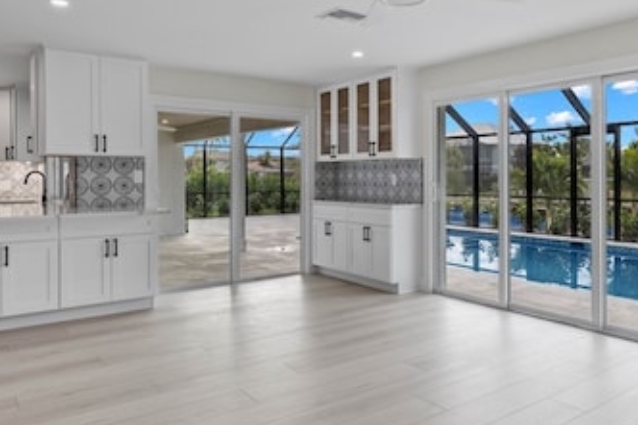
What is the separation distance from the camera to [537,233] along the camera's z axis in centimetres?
482

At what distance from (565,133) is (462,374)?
8.02 feet

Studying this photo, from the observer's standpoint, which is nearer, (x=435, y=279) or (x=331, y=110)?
(x=435, y=279)

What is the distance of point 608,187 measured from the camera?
383cm

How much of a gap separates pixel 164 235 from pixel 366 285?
265 cm

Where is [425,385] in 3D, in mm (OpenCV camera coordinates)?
(636, 995, 3043)

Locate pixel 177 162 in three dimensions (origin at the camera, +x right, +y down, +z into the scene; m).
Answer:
(-1.61, -0.61, 6.44)

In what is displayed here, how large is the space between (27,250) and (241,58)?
248 centimetres

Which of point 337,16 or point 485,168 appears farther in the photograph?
point 485,168

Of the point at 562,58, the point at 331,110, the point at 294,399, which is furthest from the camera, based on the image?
the point at 331,110

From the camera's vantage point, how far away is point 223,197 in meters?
6.42

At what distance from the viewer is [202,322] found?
4.61 m

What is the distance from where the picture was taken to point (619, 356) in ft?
10.9

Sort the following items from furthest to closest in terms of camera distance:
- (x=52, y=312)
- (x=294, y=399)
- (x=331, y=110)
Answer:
(x=331, y=110) → (x=52, y=312) → (x=294, y=399)

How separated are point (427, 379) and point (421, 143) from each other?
115 inches

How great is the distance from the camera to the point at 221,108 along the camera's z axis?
605 centimetres

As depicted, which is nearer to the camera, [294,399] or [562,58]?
[294,399]

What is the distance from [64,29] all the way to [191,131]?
2.17 meters

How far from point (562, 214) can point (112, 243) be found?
4.08m

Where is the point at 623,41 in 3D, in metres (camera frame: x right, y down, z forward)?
(2.26, -1.27, 3.54)

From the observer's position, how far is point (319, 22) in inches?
153

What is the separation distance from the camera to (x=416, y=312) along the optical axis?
4.68 meters

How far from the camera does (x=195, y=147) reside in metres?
6.44
